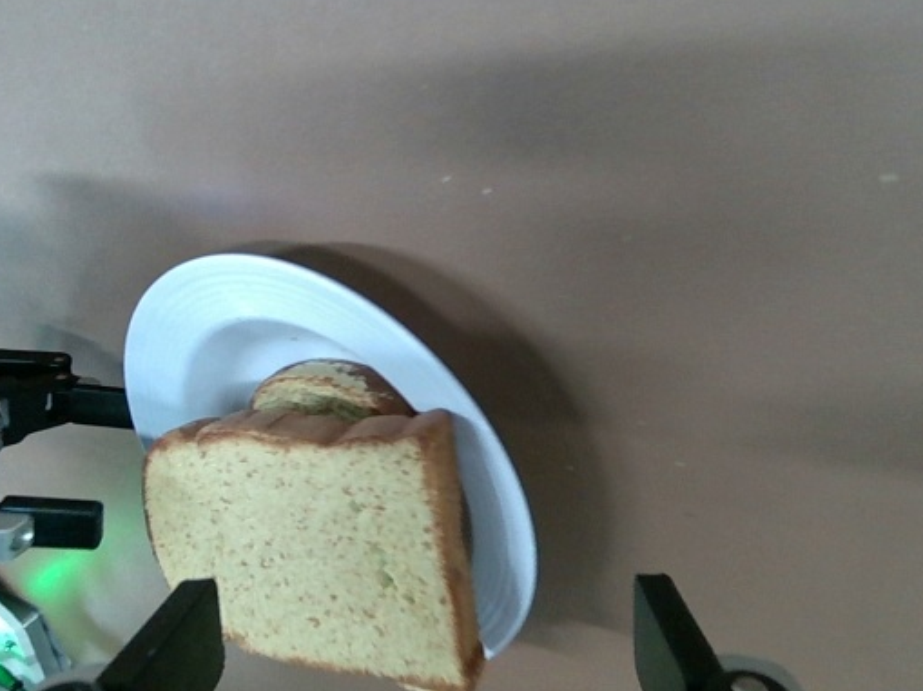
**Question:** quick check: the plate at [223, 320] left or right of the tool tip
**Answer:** left

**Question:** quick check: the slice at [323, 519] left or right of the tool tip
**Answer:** left

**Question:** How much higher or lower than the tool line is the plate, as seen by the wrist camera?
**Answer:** Target offset 1.9 in up.

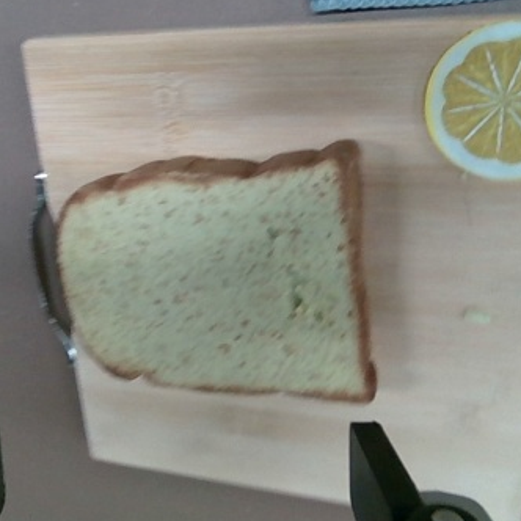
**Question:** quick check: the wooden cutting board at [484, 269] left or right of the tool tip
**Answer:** right

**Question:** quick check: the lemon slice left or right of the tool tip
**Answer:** right

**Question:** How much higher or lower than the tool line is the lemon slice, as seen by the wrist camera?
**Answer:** Target offset 3.8 in up.

